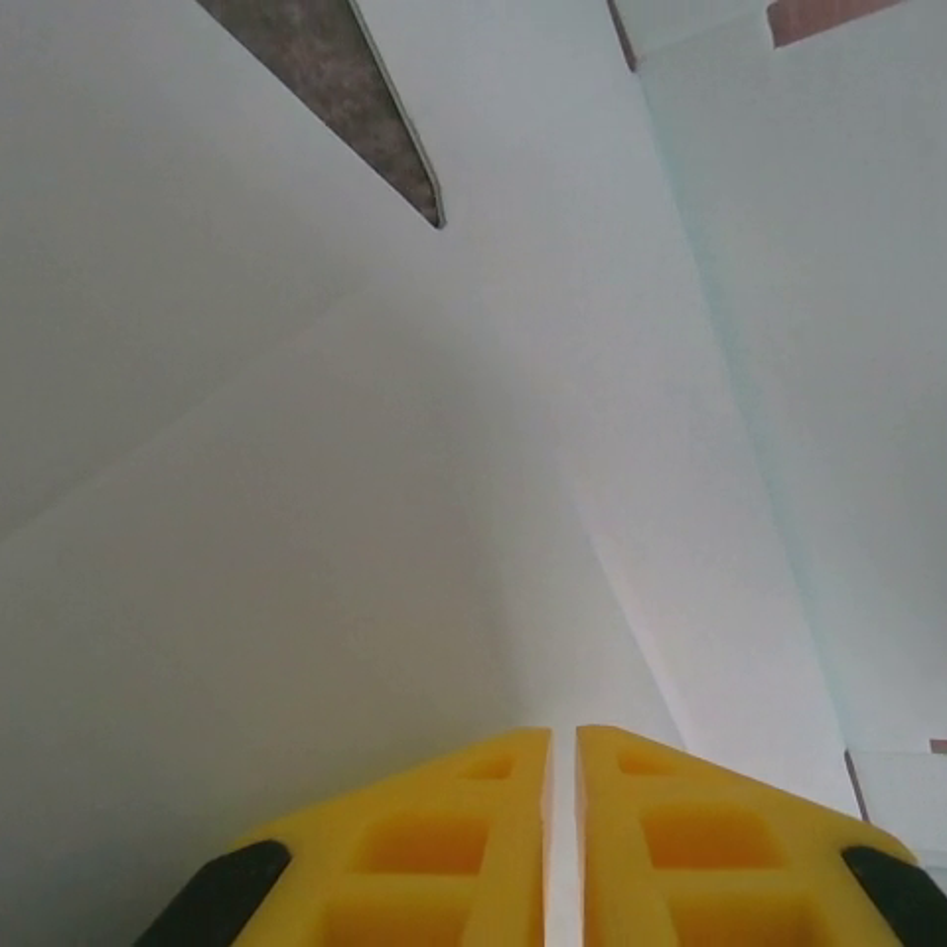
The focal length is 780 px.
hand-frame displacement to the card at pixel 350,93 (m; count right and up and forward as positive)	-0.022, +0.073, +0.017
